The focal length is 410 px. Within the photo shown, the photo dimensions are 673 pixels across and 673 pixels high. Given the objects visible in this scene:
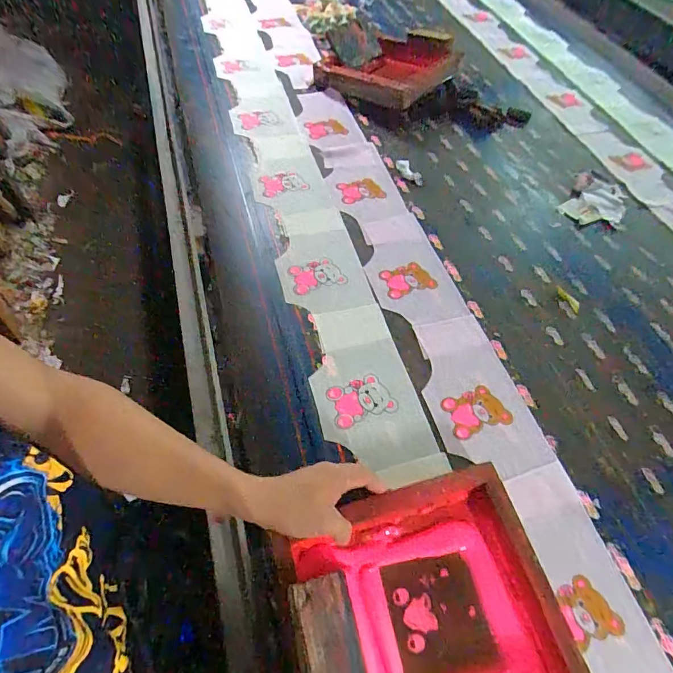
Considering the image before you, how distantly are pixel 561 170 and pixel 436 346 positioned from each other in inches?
20.65

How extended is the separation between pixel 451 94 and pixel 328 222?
0.511 meters

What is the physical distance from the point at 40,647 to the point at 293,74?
1095 mm

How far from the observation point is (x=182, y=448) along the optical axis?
0.396 m

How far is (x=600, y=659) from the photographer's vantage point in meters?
0.415

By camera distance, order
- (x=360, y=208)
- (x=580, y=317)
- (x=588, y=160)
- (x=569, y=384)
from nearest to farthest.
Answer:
(x=569, y=384)
(x=580, y=317)
(x=360, y=208)
(x=588, y=160)

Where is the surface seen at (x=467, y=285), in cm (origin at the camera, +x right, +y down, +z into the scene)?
(21.6, -8.4, 66.8)

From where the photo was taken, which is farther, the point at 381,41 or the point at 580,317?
the point at 381,41

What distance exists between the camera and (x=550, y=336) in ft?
2.063

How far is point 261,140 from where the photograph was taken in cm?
88.2

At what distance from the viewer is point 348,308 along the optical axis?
623mm

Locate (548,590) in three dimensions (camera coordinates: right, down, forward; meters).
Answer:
(0.220, 0.263, 0.419)

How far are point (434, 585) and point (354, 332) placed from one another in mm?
329

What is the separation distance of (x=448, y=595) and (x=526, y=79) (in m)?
1.163

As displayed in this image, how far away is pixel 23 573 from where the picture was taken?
0.833 ft

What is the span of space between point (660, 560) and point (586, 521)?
0.298ft

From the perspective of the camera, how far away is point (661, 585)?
0.462 metres

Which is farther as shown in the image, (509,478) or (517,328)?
(517,328)

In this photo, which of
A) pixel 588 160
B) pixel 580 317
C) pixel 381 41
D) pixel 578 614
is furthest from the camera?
pixel 381 41

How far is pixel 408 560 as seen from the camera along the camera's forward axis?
1.482ft

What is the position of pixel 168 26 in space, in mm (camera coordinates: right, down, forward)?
(-438, -808, 1056)

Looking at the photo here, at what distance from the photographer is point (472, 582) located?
43.9cm

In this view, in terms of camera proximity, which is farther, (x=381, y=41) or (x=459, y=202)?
(x=381, y=41)
